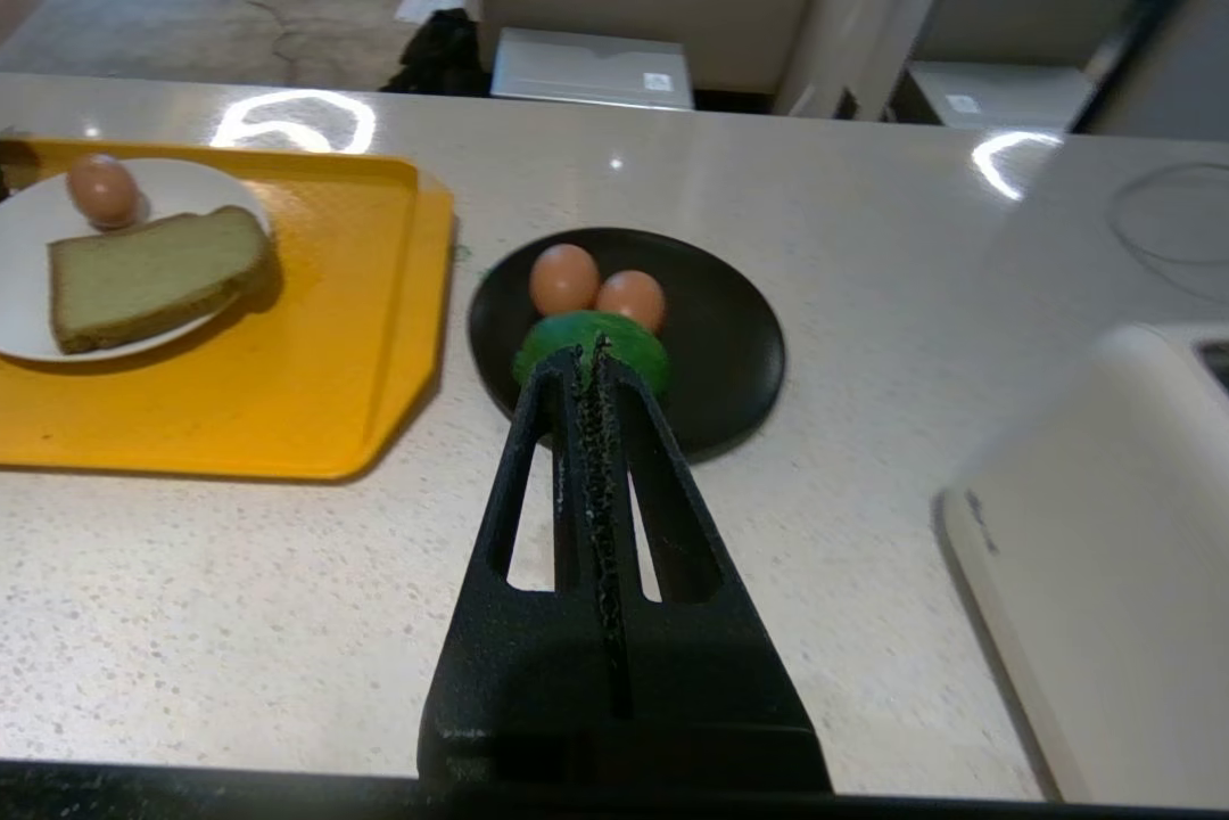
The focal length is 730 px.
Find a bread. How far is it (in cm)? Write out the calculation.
Position in the image: (147, 277)
Endpoints: (51, 301), (272, 254)
Span in the image = √((272 - 51)² + (301 - 254)²) = 226 px
Actual span ≈ 13.4 cm
Distance = focal length · actual span / span in the image = 730 · 13.4 / 226 = 43.3 cm
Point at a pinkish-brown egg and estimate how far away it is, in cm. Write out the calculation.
Position in the image: (101, 180)
Endpoints: (76, 160), (132, 221)
Span in the image = √((132 - 76)² + (221 - 160)²) = 83 px
Actual span ≈ 5.3 cm
Distance = focal length · actual span / span in the image = 730 · 5.3 / 83 = 46.6 cm
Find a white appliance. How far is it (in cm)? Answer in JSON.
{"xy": [1087, 510], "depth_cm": 30.1}
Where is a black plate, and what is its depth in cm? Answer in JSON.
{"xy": [718, 331], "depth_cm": 48.2}
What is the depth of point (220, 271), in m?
0.454
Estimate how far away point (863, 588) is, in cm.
38.5
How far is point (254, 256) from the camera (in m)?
0.462
